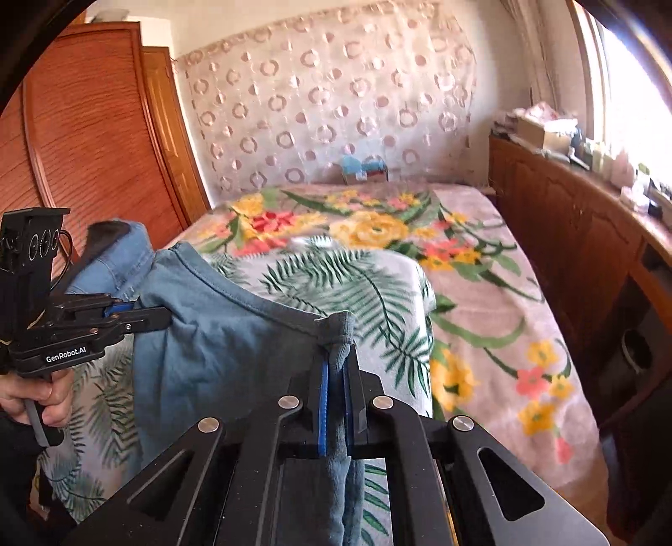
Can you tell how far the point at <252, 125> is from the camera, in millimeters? 1650 mm
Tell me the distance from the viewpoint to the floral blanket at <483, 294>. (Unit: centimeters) 60.4 cm
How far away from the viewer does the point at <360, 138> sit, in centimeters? 166.6 cm
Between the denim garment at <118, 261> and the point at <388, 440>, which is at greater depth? The denim garment at <118, 261>
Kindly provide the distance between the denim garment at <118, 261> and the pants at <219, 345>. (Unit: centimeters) 34.3 cm
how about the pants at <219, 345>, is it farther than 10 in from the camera No
